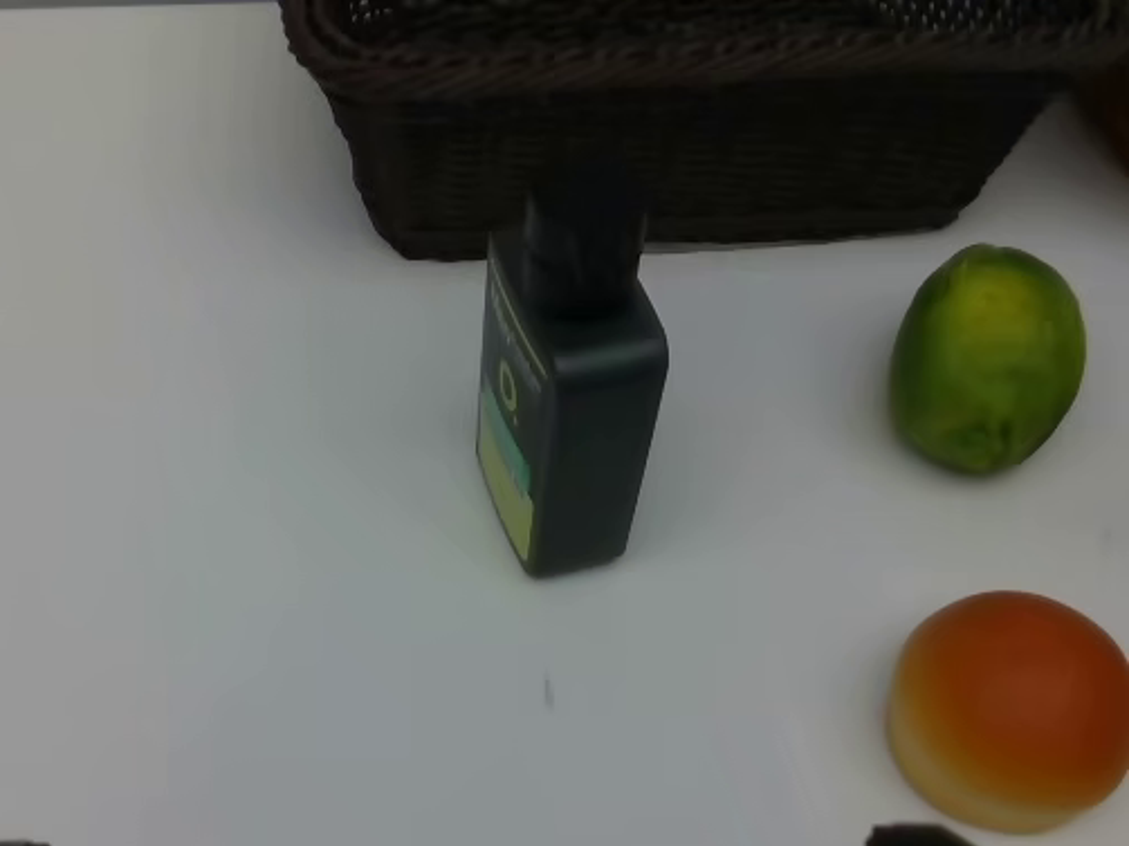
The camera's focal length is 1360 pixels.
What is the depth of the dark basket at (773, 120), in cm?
47.7
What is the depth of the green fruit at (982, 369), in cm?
42.3
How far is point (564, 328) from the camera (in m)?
0.354
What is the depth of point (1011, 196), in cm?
55.2
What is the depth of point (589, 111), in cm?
45.8
